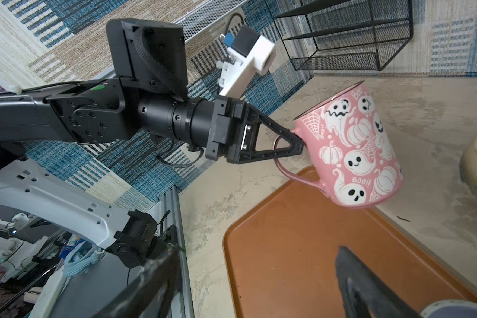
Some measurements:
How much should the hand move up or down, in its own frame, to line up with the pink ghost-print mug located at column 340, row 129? up 2.4cm
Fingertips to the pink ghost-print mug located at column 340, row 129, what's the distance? approximately 14.7cm
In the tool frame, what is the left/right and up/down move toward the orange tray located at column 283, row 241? right 5.1cm and down 20.3cm
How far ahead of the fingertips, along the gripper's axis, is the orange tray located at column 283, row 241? approximately 17.4cm
